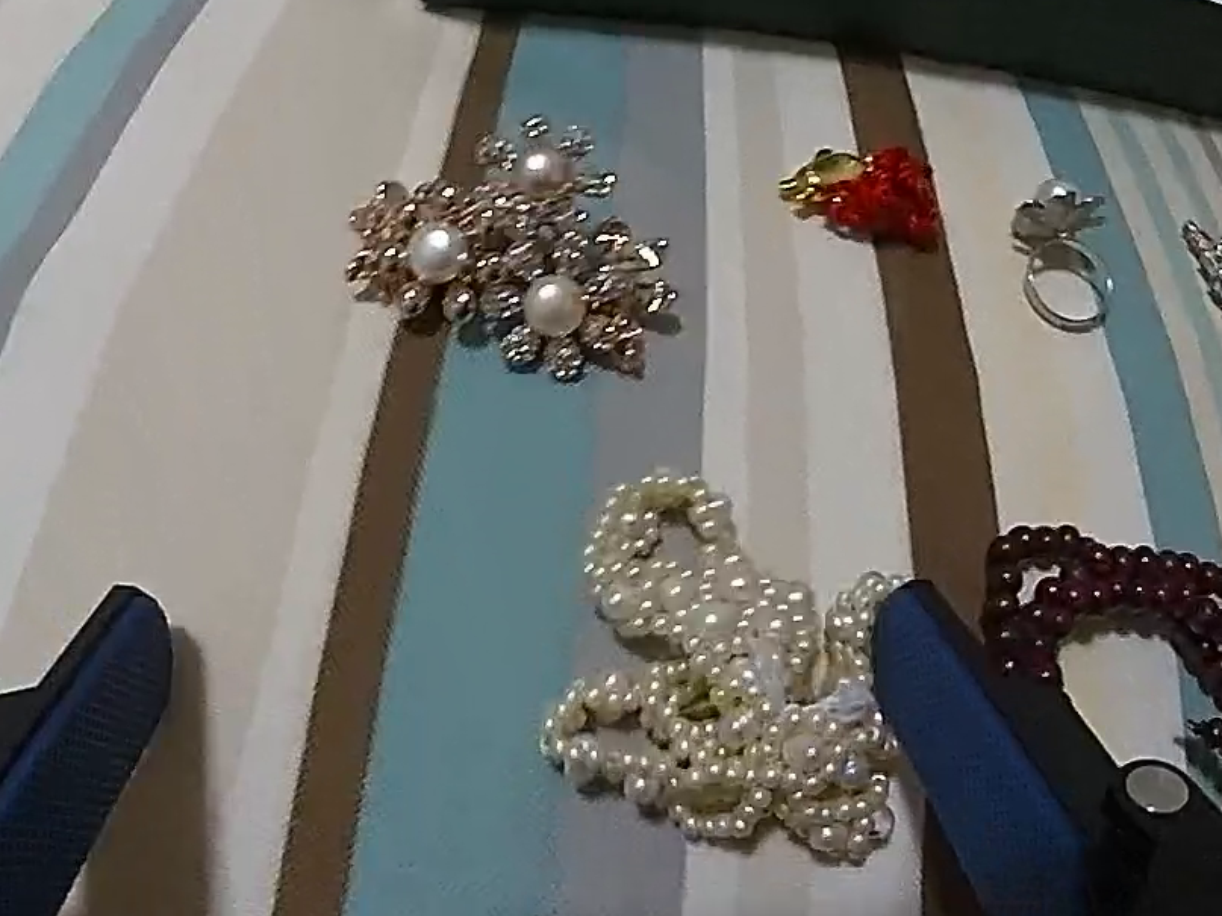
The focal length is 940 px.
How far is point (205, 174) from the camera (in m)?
0.168
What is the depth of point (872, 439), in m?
0.141
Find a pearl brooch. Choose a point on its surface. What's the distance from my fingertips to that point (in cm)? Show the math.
Where the fingertips would meet: at (522, 589), depth ≈ 13.1 cm
Pearl brooch: at (511, 253), depth ≈ 14.5 cm
Forward = object depth - fingertip depth = 14.5 - 13.1 = 1.4 cm
Right of the fingertips ≈ -0.2 cm
Down from the fingertips ≈ -4.9 cm
Distance = √(forward² + right² + down²) = √(1.4² + (-0.2)² + (-4.9)²) = 5.1 cm
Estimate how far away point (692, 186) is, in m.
0.172
